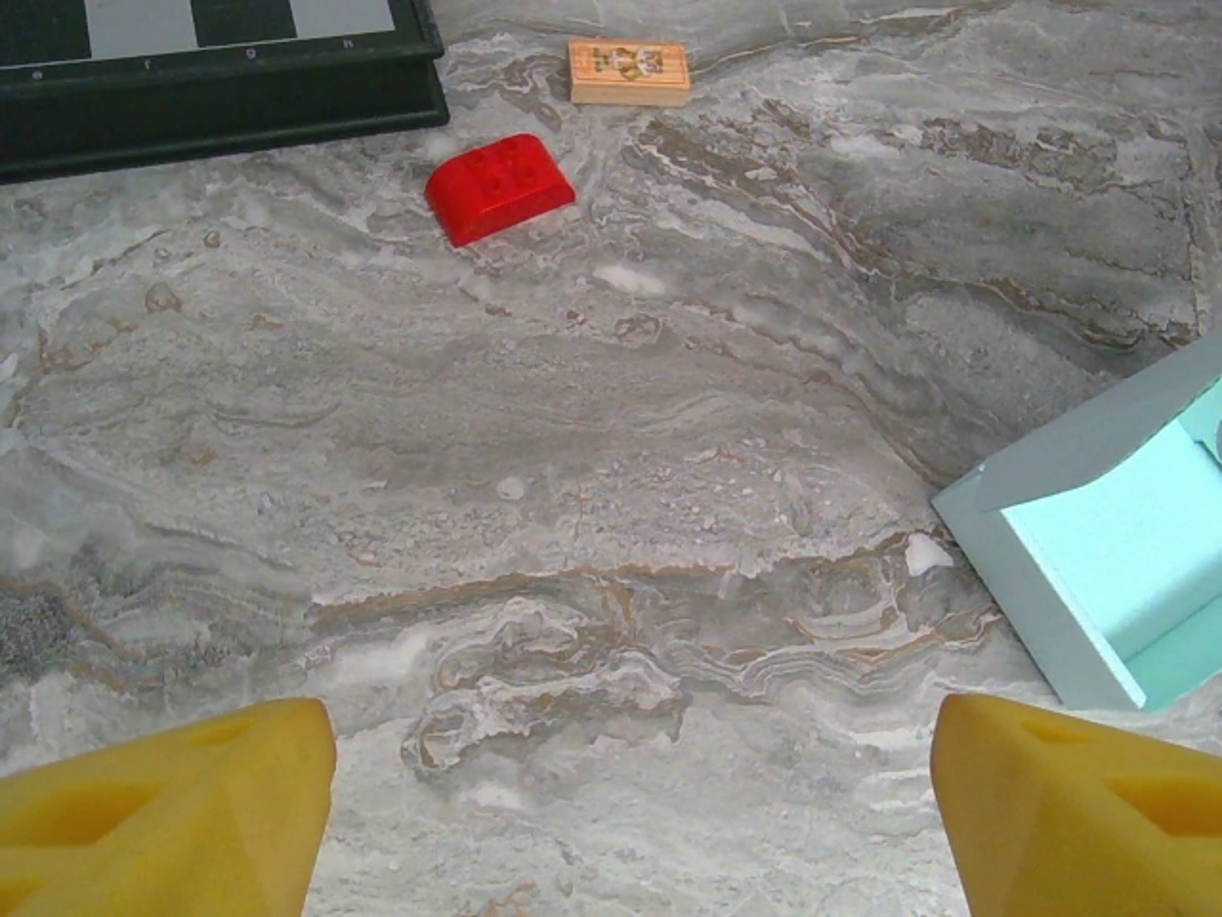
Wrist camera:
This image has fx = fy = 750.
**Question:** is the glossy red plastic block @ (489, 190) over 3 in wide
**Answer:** no

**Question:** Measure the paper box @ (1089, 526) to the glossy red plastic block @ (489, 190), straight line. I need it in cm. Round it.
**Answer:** About 31 cm, straight-line.

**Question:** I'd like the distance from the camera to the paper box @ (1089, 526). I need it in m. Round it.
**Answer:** Around 0.34 m.

